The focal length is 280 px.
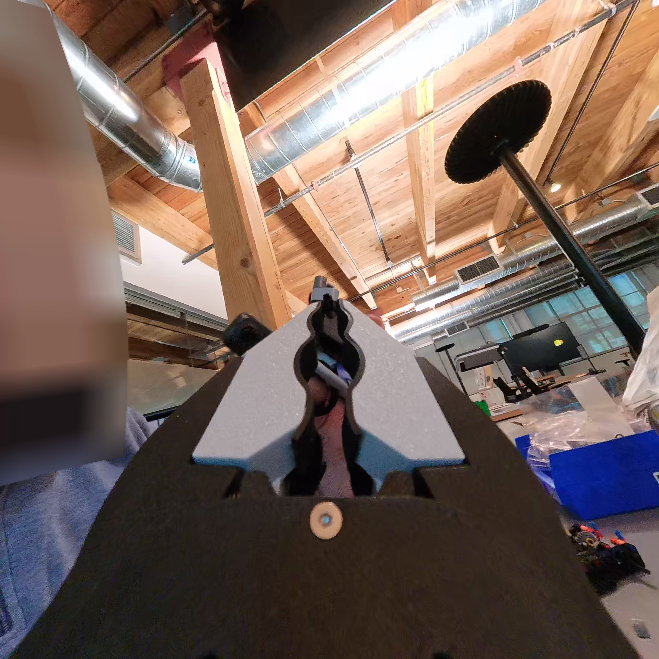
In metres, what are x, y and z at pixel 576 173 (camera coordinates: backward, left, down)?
(-4.202, -3.753, -2.376)

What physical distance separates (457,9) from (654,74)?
3211mm

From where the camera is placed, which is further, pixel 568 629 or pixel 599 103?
pixel 599 103

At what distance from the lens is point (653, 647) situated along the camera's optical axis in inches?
9.22

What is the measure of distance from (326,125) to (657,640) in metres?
2.058

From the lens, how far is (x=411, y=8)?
1.639 metres

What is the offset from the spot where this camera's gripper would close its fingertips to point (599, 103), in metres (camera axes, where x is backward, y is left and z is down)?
(-2.984, -3.062, -2.546)

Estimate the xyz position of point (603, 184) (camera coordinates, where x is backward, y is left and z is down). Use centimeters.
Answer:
(-408.5, -405.4, -214.7)

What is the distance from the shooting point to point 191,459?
0.207 ft

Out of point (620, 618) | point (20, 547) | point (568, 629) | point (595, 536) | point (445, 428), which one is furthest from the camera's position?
point (595, 536)

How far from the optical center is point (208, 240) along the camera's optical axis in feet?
10.399

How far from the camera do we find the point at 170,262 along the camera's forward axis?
268.3cm

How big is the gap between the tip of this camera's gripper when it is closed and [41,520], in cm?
32.6

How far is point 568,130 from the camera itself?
3.346 m

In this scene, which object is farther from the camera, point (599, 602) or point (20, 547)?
point (20, 547)

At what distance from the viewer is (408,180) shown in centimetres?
333.4

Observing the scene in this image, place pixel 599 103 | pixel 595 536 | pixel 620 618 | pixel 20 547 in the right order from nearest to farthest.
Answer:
1. pixel 20 547
2. pixel 620 618
3. pixel 595 536
4. pixel 599 103

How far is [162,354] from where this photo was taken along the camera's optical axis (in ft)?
12.363

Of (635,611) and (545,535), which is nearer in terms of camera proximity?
(545,535)

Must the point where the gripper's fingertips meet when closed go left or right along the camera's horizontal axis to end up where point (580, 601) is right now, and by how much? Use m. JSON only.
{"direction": "right", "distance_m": 0.039}

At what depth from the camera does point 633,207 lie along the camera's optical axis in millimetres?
4124

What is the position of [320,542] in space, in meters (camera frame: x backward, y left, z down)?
(-0.047, 0.002, 0.036)

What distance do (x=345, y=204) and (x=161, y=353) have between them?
3116 millimetres

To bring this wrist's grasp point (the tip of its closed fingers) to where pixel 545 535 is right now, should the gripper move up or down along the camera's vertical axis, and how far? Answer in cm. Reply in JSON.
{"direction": "down", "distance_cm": 5.3}

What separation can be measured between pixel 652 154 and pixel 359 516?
6.998 m

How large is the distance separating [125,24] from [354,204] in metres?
2.369

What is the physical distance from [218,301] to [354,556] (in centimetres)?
340.9
